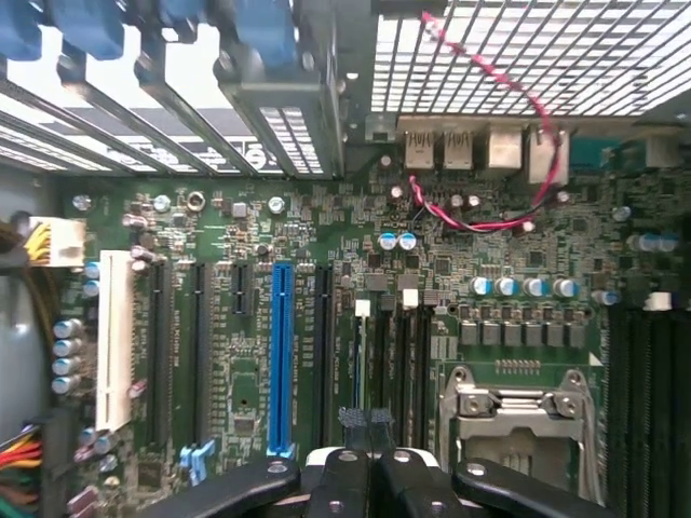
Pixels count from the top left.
depth of the green board located at column 509, row 247
(A) 70.8 cm
(B) 38.7 cm
(C) 21.2 cm
(C) 21.2 cm
how far is point column 52, row 209 from point column 459, row 301 in real life
(A) 41.4 cm
(B) 21.1 cm
(C) 29.6 cm
(B) 21.1 cm
Hey, which is nearer the camera, point column 183, row 199 or point column 511, row 56?
(A) point column 183, row 199
(B) point column 511, row 56
(B) point column 511, row 56
Which one's nearer, point column 137, row 194 or point column 269, row 490?
(A) point column 137, row 194
(B) point column 269, row 490
(B) point column 269, row 490
